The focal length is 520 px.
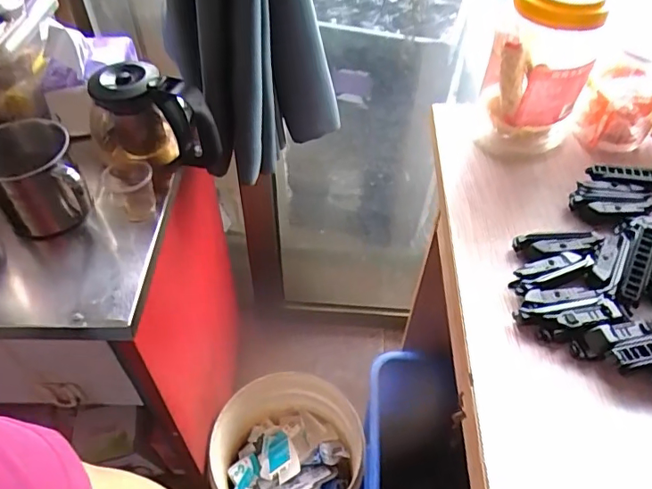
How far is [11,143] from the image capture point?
563 millimetres

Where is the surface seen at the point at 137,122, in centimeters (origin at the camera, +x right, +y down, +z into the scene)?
(-21.6, -14.0, 59.6)

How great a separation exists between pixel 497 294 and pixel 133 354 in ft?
1.20

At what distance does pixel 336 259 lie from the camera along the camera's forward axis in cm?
143.4

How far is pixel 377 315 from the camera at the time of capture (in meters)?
1.30

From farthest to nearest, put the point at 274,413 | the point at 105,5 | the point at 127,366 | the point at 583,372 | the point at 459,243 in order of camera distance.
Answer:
the point at 274,413 > the point at 105,5 > the point at 127,366 > the point at 459,243 > the point at 583,372

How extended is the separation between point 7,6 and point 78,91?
13.7 centimetres

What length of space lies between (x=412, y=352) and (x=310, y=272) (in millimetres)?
586

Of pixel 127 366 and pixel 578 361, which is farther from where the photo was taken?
pixel 127 366

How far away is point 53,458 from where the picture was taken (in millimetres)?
304

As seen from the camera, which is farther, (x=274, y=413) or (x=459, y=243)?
(x=274, y=413)

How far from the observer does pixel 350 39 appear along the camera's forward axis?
1186 mm

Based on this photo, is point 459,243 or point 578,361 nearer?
point 578,361

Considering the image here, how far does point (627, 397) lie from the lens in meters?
0.39

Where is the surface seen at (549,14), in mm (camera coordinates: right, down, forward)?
(198, -203, 461)

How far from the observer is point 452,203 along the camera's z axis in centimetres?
50.4

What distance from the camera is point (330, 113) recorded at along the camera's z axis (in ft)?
2.20

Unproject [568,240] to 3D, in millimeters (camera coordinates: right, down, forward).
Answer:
(218, -4, 467)

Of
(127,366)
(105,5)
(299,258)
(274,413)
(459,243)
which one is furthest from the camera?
(299,258)

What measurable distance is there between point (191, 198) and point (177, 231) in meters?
0.09

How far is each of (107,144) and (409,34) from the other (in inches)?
27.17

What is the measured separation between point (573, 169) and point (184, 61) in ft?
2.07

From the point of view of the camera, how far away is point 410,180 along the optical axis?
3.376 feet
